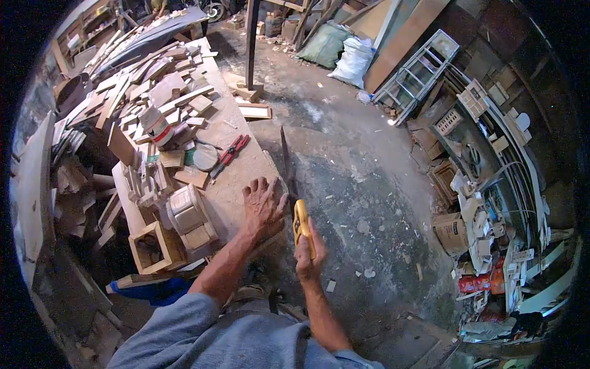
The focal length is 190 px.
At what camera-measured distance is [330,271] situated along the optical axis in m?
1.382

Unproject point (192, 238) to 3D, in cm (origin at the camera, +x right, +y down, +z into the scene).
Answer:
(-27.2, 12.2, 41.4)

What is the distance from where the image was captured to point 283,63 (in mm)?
2066

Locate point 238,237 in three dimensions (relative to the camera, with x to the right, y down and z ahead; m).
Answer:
(-0.143, 0.109, 0.417)

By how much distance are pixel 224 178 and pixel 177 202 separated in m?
0.168

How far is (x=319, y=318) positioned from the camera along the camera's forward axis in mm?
355

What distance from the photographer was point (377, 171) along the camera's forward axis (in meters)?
1.782

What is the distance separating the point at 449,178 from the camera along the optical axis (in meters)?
1.657

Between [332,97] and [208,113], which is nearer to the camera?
[208,113]

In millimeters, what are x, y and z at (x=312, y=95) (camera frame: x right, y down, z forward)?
(142, -1077, 1939)

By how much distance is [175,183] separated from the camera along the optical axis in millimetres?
473

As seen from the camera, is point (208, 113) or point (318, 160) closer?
point (208, 113)

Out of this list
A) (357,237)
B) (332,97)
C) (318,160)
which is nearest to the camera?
(357,237)

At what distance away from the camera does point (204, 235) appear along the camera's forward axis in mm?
425

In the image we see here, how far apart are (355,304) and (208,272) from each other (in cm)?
141.5

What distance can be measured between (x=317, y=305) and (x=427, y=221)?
186.5 centimetres

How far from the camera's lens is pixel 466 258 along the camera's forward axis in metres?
1.379

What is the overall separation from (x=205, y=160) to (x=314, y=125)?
4.831ft

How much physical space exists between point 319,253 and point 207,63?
92.1 cm

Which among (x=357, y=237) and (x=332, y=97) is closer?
(x=357, y=237)

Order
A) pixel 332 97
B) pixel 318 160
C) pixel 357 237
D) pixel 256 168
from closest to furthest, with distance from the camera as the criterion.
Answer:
pixel 256 168
pixel 357 237
pixel 318 160
pixel 332 97

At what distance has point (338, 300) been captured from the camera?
130.2cm

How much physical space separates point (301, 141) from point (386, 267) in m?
1.360
